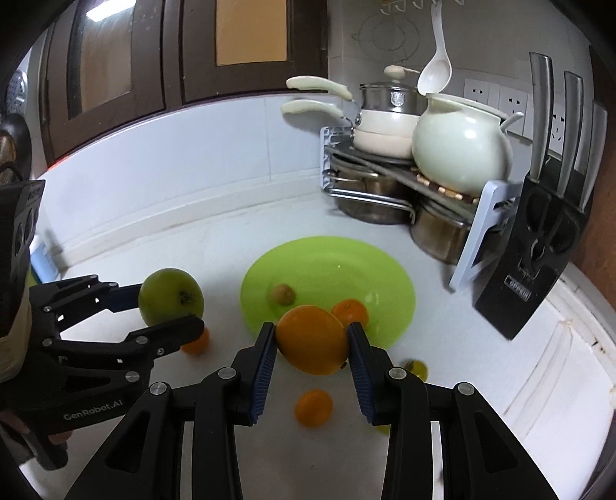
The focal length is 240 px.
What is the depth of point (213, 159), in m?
0.44
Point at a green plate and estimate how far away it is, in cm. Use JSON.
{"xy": [326, 269], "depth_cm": 34.2}
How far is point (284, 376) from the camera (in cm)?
22.0
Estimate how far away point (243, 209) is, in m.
0.51
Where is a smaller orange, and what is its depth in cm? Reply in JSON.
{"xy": [313, 409], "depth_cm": 17.1}
